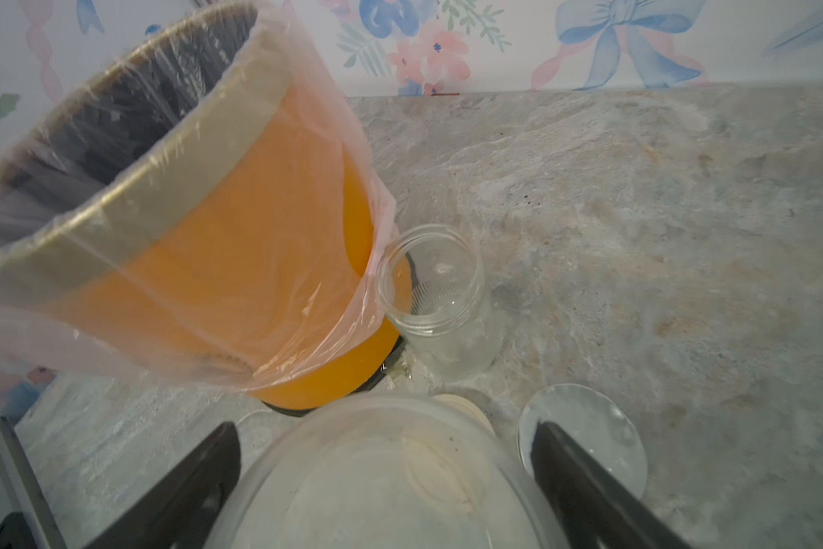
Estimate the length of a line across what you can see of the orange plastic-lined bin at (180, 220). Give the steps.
Actual span ≈ 21.4 cm
Edge pixels: (142, 366), (279, 13)
Apparent span = √((279 - 142)² + (366 - 13)²) = 379 px
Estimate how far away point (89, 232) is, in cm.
14.1
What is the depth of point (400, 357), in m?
0.34
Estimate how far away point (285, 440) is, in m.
0.09
